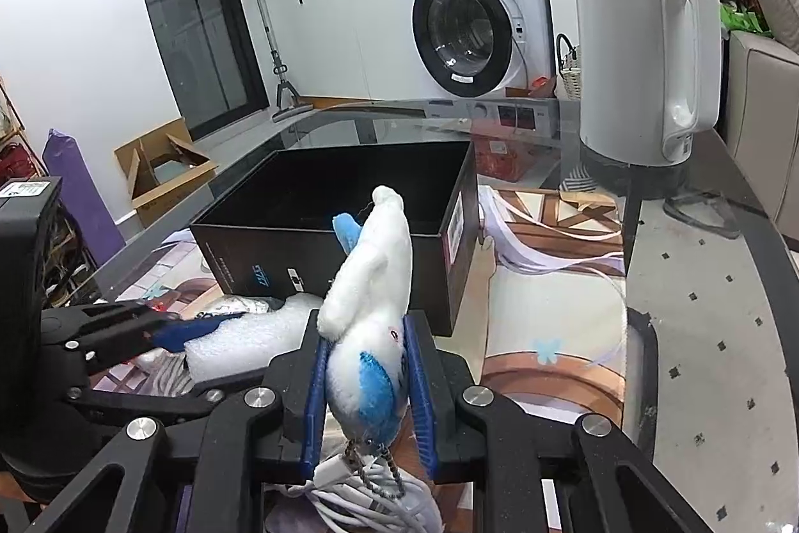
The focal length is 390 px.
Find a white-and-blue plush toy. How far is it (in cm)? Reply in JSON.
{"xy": [363, 310], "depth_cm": 11.0}
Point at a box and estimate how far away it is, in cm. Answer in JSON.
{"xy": [164, 151], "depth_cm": 140.8}
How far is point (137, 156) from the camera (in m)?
1.261
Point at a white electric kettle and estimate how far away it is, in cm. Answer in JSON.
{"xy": [647, 7], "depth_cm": 25.0}
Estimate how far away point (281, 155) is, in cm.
33.8
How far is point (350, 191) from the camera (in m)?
0.332
